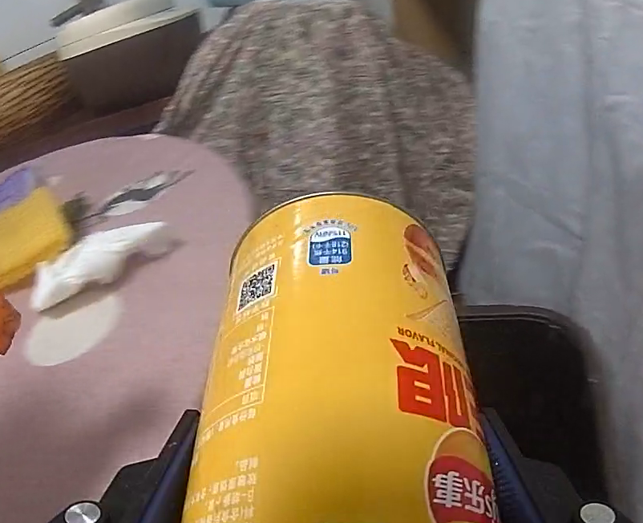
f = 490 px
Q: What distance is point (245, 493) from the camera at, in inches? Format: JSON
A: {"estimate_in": 2.9}
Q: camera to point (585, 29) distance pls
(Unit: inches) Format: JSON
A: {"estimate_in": 14.7}
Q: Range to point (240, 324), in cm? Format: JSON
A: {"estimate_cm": 10.7}
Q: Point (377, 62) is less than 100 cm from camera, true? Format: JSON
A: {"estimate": true}
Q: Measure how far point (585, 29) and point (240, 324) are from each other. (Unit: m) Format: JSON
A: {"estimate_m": 0.439}
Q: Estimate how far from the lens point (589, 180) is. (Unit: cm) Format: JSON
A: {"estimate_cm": 40.0}
